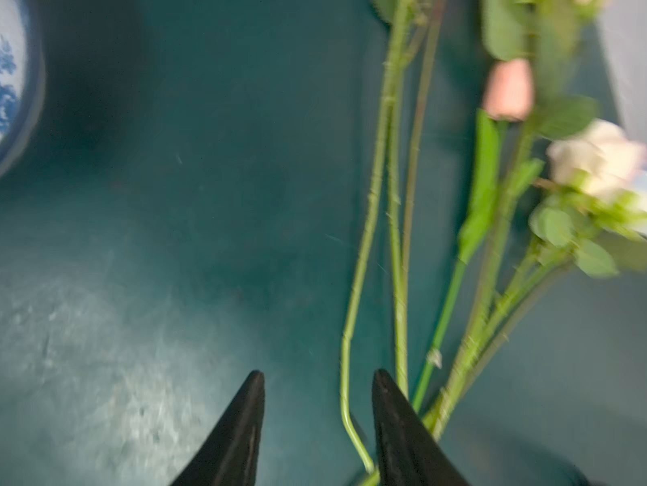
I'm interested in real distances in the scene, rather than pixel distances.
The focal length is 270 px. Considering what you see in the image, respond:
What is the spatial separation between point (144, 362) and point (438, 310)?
20.8 centimetres

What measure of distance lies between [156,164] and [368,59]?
15.2cm

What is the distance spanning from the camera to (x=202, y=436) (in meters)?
0.154

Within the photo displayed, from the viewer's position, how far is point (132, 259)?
0.135 m

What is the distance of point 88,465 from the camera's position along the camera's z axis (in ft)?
0.433

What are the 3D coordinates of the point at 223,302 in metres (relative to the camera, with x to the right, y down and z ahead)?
(-0.057, 0.032, 0.155)

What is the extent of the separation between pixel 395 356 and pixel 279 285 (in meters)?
0.108

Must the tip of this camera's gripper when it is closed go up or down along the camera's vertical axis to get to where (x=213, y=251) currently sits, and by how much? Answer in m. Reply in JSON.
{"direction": "up", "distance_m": 0.044}

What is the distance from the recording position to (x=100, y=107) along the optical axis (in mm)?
126

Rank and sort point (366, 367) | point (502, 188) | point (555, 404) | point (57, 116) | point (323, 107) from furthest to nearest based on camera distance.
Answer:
point (555, 404) > point (502, 188) > point (366, 367) > point (323, 107) > point (57, 116)

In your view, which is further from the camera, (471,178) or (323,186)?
(471,178)

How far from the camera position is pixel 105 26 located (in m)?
0.125

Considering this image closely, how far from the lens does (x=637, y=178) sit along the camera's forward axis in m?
0.274

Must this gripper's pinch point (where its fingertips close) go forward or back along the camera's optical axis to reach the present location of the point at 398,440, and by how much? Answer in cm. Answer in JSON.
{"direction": "back", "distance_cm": 2.5}

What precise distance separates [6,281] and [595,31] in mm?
581

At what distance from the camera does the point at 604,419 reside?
37.0cm

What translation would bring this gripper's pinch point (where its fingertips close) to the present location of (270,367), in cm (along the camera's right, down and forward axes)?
(-3.1, 2.4, 7.2)

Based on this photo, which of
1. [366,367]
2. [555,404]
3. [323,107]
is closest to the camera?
[323,107]

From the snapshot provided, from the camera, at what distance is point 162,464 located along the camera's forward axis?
14.6cm

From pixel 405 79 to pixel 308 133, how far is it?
9.2 centimetres

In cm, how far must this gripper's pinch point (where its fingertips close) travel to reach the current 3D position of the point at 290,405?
9.5

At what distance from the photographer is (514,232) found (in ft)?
0.874

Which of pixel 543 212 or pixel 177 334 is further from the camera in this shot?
pixel 543 212

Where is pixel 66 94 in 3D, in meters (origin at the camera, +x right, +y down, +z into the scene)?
(-0.118, -0.064, 0.120)

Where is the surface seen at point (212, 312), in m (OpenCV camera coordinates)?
(-0.063, 0.036, 0.153)

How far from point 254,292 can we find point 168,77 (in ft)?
0.386

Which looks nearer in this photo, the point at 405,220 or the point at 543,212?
the point at 405,220
